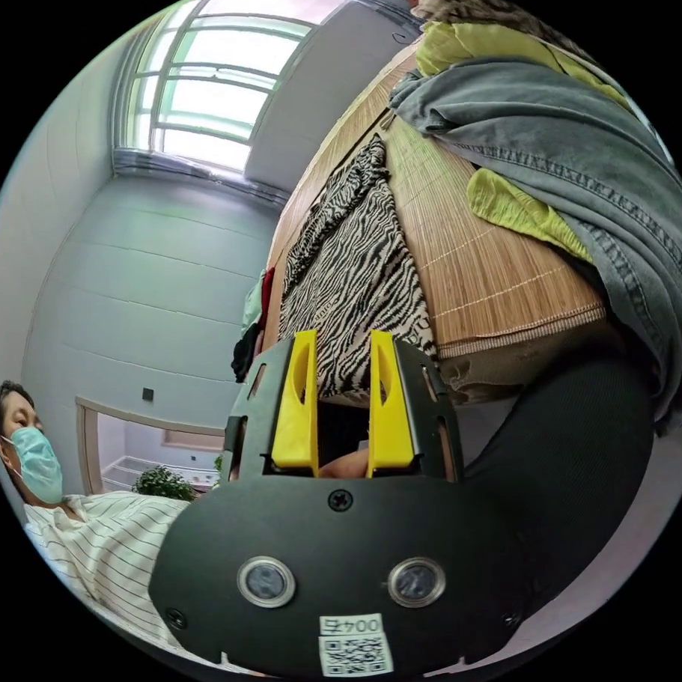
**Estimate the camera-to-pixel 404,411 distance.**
Roughly 0.073 m

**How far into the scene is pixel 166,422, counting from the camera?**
Roughly 1.334 m

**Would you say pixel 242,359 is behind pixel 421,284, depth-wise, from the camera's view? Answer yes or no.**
Yes

